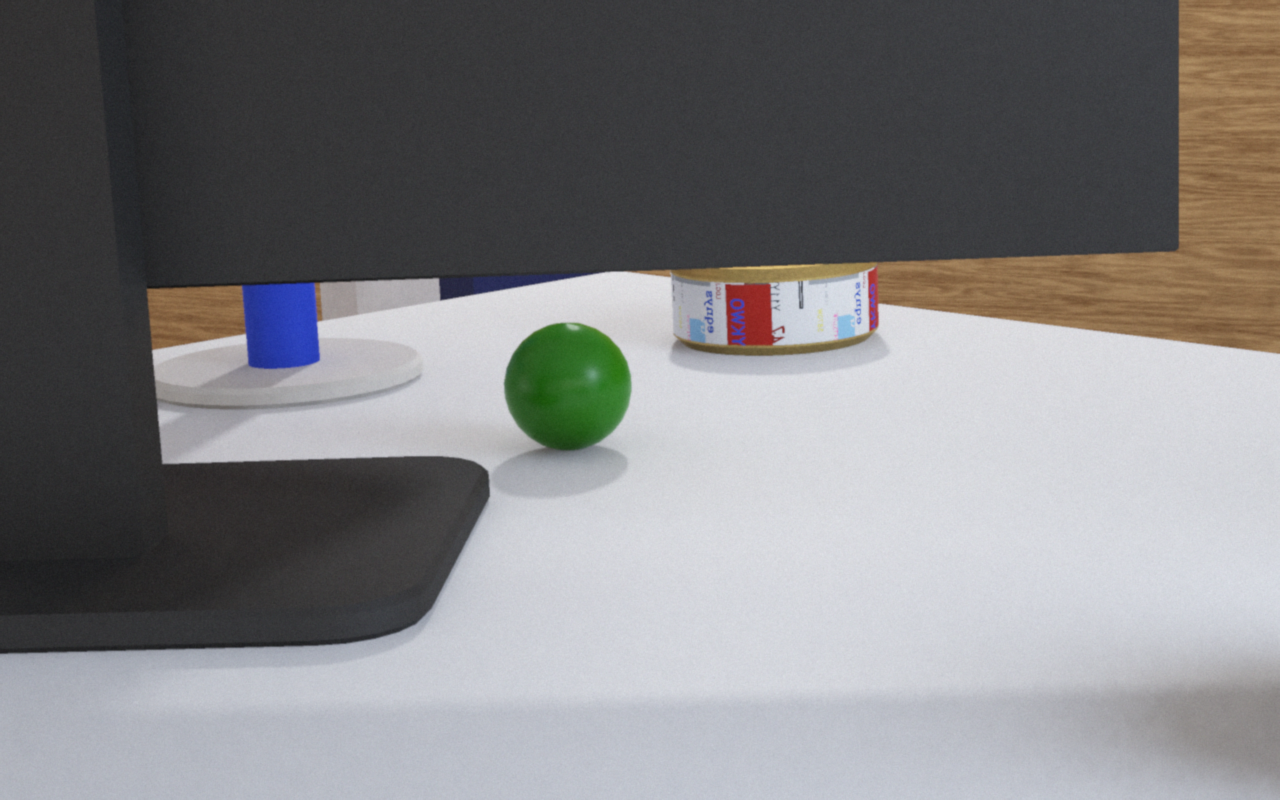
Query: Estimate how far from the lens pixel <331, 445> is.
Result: About 32.1 in.
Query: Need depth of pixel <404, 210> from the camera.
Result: About 25.3 in.
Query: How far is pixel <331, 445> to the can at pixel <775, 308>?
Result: About 8.1 in.
